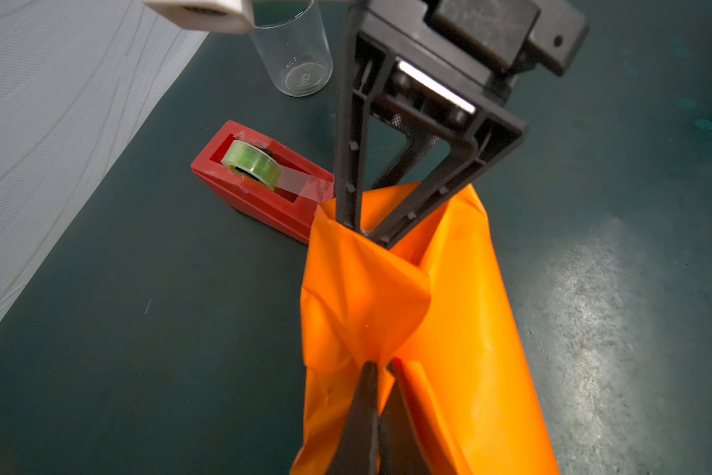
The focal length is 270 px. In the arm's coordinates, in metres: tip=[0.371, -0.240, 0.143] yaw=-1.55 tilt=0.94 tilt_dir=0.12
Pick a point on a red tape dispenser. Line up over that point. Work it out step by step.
Red tape dispenser: pixel (274, 186)
Where the gripper would land: (398, 375)
Error right in the picture ≈ -0.095 m
Error up in the picture ≈ 0.135 m
Picture right, in the arm's axes = (cos(yaw), sin(yaw)) = (cos(-1.55), sin(-1.55)) = (0.021, -1.000)
Picture up, in the arm's axes = (-sin(yaw), cos(yaw)) = (1.000, 0.021)
Move = error right × picture right + error up × picture up = -0.095 × (0.021, -1.000) + 0.135 × (1.000, 0.021) = (0.133, 0.098) m
New position = tip + move = (0.371, -0.240) + (0.133, 0.098) = (0.504, -0.142) m
Length of the move = √(0.133² + 0.098²) = 0.165 m
Lined up before moving (within 0.02 m)? 0.165 ≥ 0.02, so no
